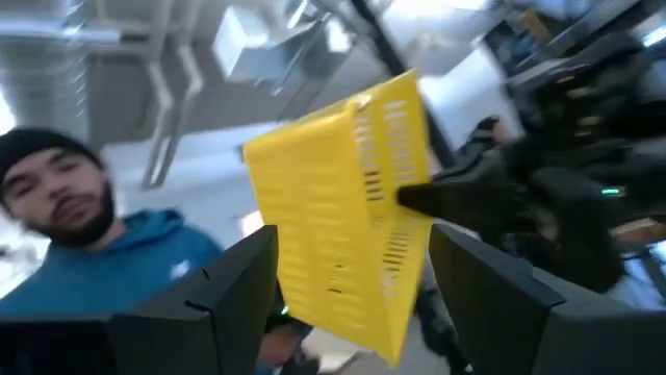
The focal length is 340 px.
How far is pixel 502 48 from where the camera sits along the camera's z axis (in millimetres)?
3078

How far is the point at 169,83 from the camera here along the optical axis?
2.508m

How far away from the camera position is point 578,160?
198 mm

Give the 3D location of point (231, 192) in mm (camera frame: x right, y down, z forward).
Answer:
(-1169, 40, 3861)

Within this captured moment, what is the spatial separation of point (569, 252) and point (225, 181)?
3915mm

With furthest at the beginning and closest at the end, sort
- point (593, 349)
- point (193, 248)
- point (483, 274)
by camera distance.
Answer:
point (193, 248) → point (483, 274) → point (593, 349)

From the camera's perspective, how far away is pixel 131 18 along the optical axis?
1961 mm

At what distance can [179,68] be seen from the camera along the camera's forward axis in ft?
8.075

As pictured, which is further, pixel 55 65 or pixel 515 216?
pixel 55 65

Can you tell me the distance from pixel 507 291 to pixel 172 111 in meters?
2.889

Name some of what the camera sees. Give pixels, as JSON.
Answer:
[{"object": "yellow basket", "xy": [343, 218]}]

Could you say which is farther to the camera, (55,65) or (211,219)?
(211,219)

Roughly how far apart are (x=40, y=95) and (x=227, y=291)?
2333 millimetres

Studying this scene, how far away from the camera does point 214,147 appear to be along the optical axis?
3785 mm

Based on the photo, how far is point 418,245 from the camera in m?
0.251

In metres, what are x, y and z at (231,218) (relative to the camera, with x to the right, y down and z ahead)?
(-1.159, 0.333, 3.828)

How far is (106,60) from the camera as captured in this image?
84.43 inches

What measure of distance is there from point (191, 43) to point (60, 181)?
2.079 meters
